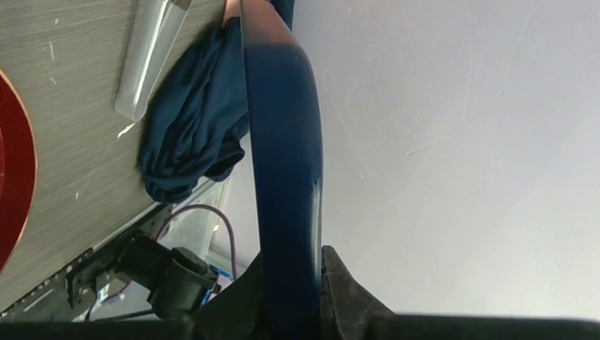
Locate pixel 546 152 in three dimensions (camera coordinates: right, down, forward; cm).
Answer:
(37.2, -2.6, 64.1)

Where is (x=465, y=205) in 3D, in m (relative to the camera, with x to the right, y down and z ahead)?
(0.281, 0.060, 0.724)

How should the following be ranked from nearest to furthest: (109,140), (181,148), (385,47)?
1. (109,140)
2. (181,148)
3. (385,47)

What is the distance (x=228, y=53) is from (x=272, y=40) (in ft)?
1.656

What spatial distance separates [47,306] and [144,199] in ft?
0.596

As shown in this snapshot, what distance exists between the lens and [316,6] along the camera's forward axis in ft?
2.229

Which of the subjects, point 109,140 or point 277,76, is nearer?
point 277,76

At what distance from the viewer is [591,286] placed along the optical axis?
0.700m

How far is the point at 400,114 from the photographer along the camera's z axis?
702 millimetres

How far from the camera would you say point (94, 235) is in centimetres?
53.3

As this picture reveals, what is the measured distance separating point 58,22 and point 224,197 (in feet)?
1.926

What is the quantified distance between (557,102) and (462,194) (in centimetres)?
19.8

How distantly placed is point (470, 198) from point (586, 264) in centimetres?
21.6

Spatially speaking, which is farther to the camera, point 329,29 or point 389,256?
point 389,256

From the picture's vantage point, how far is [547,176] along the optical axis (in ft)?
2.145

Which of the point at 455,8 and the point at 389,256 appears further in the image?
the point at 389,256

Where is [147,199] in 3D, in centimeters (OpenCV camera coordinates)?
(-22.1, 4.3, 62.2)

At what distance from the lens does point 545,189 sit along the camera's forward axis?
663 mm

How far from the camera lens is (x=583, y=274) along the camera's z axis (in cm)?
69.7

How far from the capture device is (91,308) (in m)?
0.593

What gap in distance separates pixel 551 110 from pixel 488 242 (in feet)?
0.805

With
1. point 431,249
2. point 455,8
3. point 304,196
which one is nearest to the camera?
point 304,196

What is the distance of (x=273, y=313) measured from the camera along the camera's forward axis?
0.255 ft
